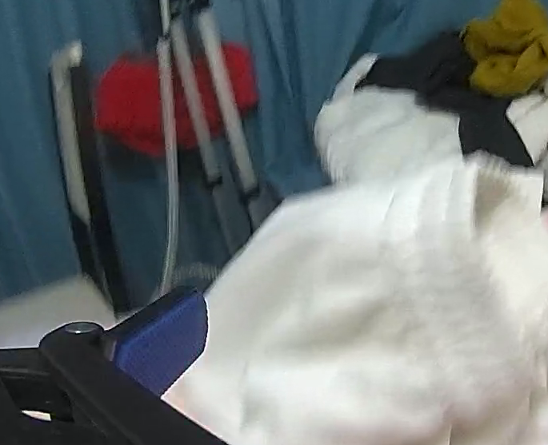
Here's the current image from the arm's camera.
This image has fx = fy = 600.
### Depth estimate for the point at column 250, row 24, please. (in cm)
Close to 154.3 cm.

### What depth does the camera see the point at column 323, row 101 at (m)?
That's 1.581 m.

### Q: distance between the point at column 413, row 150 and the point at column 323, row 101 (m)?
Straight line: 0.479 m.

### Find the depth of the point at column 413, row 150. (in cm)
115.9 cm.

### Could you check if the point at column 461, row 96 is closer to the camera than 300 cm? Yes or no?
yes

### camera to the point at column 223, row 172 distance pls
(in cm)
Roughly 146.7 cm from the viewpoint.

